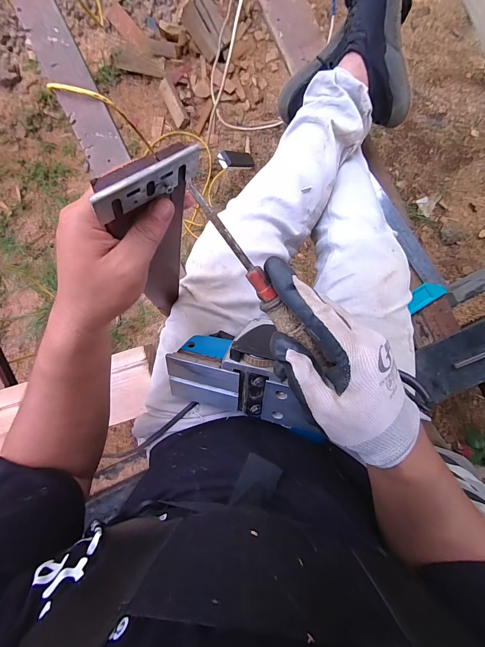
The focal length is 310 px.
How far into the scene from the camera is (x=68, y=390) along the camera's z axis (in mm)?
276

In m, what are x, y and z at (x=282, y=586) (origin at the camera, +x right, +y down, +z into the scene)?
(0.024, 0.156, 0.183)

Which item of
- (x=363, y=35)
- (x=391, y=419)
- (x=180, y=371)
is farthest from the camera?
(x=363, y=35)

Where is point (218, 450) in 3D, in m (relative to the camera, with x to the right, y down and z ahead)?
(-0.027, 0.142, 0.346)

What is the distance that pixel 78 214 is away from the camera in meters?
0.206

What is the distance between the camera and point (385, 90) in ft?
1.727

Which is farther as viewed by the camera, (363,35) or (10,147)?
(10,147)

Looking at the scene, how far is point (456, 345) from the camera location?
1.819 ft

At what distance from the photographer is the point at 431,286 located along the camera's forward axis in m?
0.648

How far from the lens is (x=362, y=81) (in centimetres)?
50.4

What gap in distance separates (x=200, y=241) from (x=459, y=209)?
151.1 cm

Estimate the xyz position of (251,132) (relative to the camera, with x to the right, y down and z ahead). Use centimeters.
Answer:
(4.4, -91.6, 147.6)

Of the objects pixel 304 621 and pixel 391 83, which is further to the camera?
pixel 391 83

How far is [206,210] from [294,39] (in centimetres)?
71.5

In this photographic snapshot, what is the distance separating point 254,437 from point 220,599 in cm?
18.9

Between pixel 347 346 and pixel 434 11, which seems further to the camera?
pixel 434 11

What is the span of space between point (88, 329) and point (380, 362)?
0.219 meters

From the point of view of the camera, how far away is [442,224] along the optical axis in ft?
4.710

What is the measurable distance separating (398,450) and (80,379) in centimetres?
26.5

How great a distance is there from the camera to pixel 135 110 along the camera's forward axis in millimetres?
1497

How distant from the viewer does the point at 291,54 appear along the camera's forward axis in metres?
0.665

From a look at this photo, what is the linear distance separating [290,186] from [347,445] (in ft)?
1.236

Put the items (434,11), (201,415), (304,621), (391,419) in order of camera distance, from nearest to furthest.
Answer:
1. (304,621)
2. (391,419)
3. (201,415)
4. (434,11)
